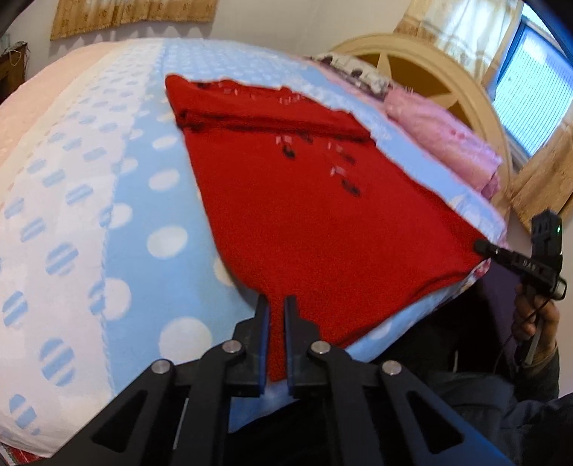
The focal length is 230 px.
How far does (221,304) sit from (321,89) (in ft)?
2.50

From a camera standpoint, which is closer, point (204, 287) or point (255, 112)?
point (204, 287)

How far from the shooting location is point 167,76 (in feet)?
0.97

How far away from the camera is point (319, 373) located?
0.212 feet

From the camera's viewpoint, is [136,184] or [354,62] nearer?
[136,184]

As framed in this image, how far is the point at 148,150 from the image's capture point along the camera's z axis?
0.21 metres

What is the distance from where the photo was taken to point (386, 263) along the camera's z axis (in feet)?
0.61

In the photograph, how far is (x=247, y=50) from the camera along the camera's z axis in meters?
0.85

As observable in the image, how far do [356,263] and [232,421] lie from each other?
14.3 cm

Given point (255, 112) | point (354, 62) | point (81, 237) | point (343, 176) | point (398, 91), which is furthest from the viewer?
point (354, 62)

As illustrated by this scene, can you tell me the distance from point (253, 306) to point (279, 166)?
16.1 cm

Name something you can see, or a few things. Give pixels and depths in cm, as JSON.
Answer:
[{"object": "pink pillow", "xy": [445, 138], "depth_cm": 65.2}, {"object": "red sweater", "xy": [314, 213], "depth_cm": 20.4}, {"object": "bed", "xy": [95, 220], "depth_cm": 13.6}]

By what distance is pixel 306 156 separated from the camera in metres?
0.28

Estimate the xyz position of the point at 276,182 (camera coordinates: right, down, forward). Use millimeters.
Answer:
(-9, -49, 221)

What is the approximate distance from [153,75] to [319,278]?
21.29 inches

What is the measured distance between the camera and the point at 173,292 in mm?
126

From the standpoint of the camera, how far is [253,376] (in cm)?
6.3

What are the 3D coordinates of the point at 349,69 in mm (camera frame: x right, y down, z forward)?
(376, -958, 1067)
